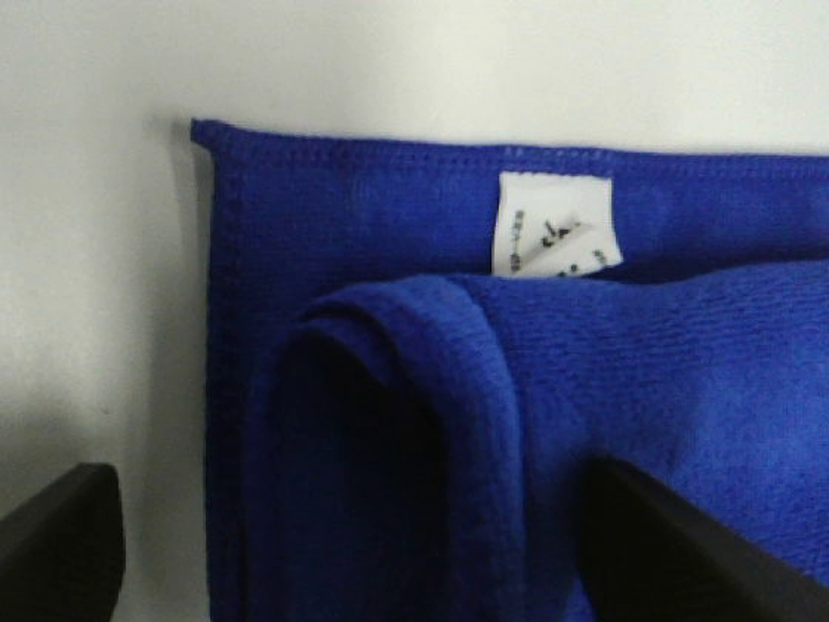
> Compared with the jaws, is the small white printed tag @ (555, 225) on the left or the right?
To line up with the small white printed tag @ (555, 225), the gripper must shift right.
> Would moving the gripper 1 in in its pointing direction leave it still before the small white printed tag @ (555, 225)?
Yes.
